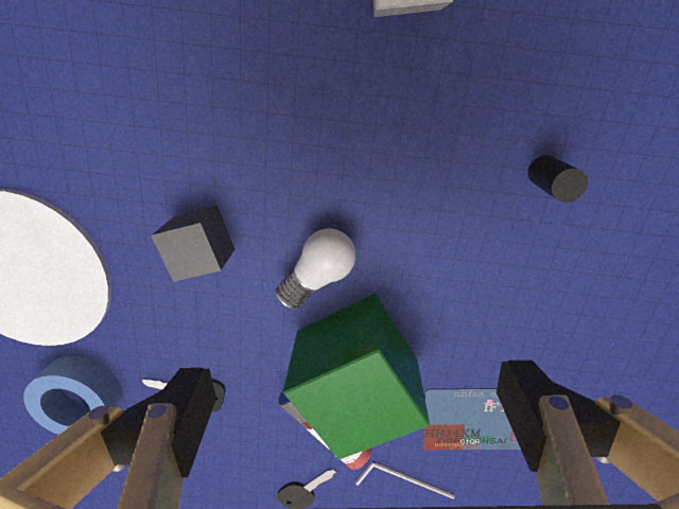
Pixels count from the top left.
Prompt: distance camera the cube located at x=194, y=244
Use centimeters. Just the number.
Response: 20.4

Prompt: What distance separates the hex key located at x=402, y=476 from the camera, in centimeters? Just the number.
Response: 30.0

Prompt: How far does the bulb located at x=317, y=266 lie from the point of view of this shot, in centimeters? Just the number.
Response: 20.6

